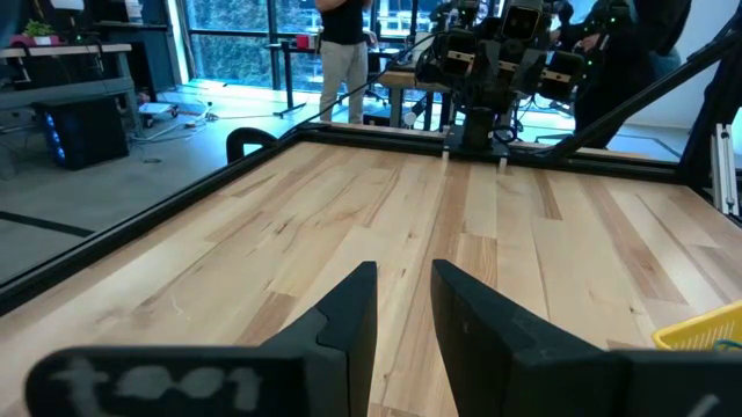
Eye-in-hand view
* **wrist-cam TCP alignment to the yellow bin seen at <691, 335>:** 20 centimetres to the right; 10 centimetres down
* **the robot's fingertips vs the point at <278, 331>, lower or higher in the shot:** higher
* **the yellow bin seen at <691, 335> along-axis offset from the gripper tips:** 11 centimetres
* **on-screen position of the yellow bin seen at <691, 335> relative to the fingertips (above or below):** below
